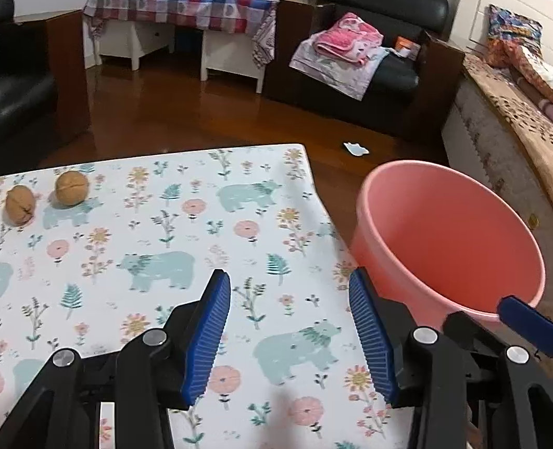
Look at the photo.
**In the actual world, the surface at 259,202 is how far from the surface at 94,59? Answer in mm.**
2207 millimetres

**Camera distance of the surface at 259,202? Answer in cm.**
32.0 centimetres

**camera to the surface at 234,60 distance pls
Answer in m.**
1.567 metres

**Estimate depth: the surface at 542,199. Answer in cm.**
51.4 centimetres

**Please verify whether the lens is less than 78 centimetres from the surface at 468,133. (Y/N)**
N

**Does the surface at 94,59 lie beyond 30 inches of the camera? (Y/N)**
Y

